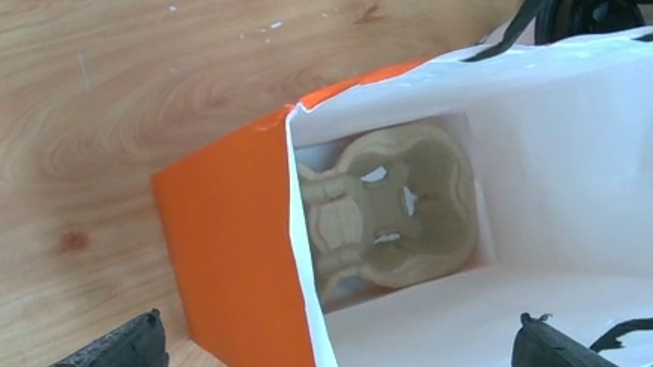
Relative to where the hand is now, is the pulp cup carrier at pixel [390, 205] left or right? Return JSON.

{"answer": "right"}

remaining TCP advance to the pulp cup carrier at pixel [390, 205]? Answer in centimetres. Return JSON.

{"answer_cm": 22.4}

